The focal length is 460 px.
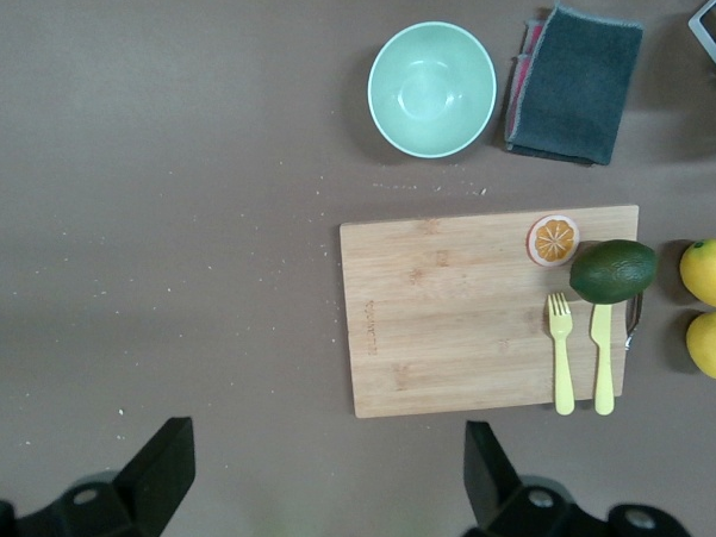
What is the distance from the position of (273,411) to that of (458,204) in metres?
0.333

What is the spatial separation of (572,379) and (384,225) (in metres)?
0.296

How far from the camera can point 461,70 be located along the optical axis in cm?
44.3

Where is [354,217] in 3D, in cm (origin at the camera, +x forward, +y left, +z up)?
(50.6, 0.4, 5.6)

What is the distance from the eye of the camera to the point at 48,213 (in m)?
0.499

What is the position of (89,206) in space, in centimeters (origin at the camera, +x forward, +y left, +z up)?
(49.8, 29.0, 6.7)

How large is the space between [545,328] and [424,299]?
146 millimetres

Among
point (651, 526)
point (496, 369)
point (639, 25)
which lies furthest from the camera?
point (496, 369)

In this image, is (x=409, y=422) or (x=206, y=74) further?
(x=409, y=422)

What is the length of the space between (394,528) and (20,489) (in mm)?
486

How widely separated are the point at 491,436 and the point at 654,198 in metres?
0.490

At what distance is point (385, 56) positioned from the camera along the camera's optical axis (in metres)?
0.427

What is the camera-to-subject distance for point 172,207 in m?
0.500

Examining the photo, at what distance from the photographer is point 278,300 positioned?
1.742ft

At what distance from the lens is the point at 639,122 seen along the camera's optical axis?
0.483 m

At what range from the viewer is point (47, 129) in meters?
0.475

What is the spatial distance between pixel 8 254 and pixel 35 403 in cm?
18.6

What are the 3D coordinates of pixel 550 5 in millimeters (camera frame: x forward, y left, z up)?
(451, -193, 263)

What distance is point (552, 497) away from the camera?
0.103 meters

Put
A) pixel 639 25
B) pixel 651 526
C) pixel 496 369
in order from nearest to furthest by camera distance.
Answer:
pixel 651 526, pixel 639 25, pixel 496 369

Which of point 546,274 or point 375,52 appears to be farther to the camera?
point 546,274

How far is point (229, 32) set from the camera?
454 millimetres
